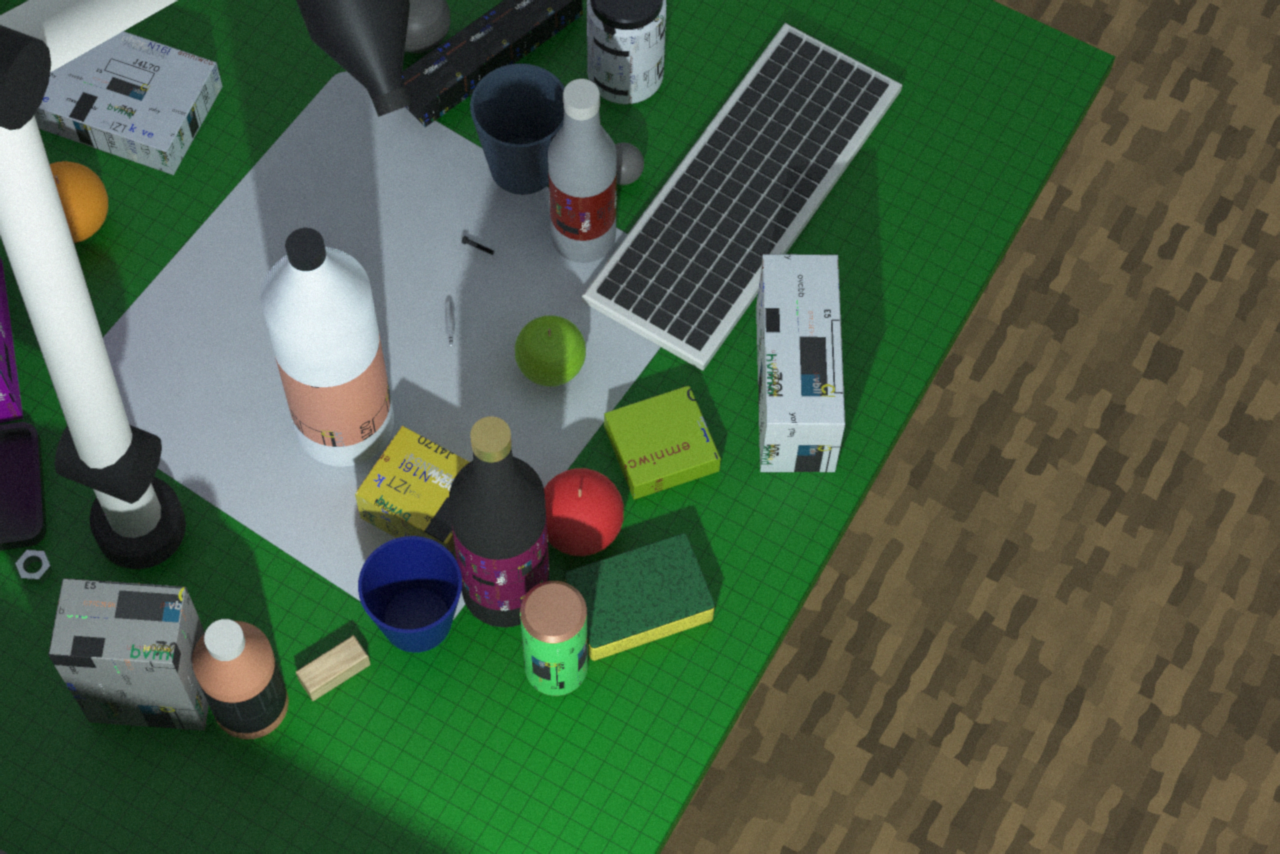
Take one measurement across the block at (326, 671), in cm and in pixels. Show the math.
True size ≈ 5.8 cm
Endpoints: (303, 686), (363, 649)
Size in pixels = √((363 − 303)² + (686 − 649)²) = 70 px
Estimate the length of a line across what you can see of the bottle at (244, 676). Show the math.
True size ≈ 6.2 cm
Endpoints: (203, 692), (277, 664)
Size in pixels = √((277 − 203)² + (692 − 664)²) = 79 px
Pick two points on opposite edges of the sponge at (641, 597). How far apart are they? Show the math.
True size ≈ 7.8 cm
Endpoints: (626, 552), (655, 639)
Size in pixels = √((655 − 626)² + (639 − 552)²) = 92 px
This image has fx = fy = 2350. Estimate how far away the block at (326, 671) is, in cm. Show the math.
Depth = focal length × true size / size in pixels = 2350 × 5.8 / 70 = 194.7 cm
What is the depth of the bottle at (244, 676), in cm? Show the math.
Depth = focal length × true size / size in pixels = 2350 × 6.2 / 79 = 184.4 cm
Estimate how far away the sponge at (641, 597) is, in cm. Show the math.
Depth = focal length × true size / size in pixels = 2350 × 7.8 / 92 = 199.2 cm
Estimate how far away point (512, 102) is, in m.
2.171
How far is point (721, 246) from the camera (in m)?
2.152
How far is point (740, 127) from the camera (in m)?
2.212
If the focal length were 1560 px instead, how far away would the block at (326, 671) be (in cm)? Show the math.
Depth = focal length × true size / size in pixels = 1560 × 5.8 / 70 = 129.3 cm
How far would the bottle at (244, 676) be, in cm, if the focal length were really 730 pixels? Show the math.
Depth = focal length × true size / size in pixels = 730 × 6.2 / 79 = 57.3 cm
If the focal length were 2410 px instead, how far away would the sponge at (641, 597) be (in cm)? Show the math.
Depth = focal length × true size / size in pixels = 2410 × 7.8 / 92 = 204.3 cm
